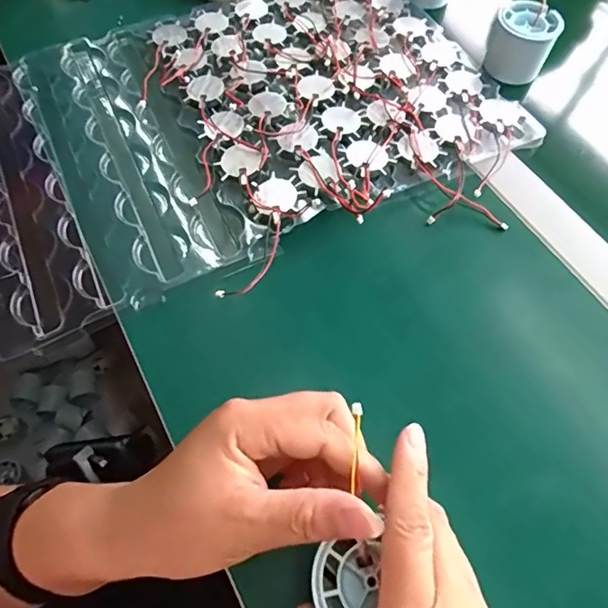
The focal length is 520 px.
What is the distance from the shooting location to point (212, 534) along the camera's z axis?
0.240m

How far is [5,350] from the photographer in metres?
0.340

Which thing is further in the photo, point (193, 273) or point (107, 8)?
point (107, 8)

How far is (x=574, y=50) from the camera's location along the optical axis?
1018 millimetres

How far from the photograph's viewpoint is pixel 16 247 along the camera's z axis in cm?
38.1

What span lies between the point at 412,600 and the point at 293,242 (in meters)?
0.234

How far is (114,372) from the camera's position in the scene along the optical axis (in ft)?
3.488

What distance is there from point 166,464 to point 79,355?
868 millimetres

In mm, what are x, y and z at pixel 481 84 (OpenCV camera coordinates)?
(159, -197, 449)

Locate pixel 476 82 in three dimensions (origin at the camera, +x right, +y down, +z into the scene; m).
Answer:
(0.156, -0.200, 0.450)

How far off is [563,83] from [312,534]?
1.145 m

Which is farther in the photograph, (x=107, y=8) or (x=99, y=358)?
(x=99, y=358)

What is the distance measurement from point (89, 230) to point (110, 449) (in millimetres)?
158

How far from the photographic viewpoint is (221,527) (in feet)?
0.785

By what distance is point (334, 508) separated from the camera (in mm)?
232

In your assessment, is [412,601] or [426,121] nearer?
[412,601]

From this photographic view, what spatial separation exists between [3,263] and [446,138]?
0.349 metres

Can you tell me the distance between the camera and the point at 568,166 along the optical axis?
46.2 centimetres

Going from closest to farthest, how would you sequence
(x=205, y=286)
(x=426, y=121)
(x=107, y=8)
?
(x=205, y=286), (x=426, y=121), (x=107, y=8)

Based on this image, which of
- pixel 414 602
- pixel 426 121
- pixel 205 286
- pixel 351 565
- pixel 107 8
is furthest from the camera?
pixel 107 8

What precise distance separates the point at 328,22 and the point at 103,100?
22.5 cm

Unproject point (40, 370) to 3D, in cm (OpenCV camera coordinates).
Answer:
(-51.9, 12.6, 104.0)

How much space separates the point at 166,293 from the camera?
360 mm
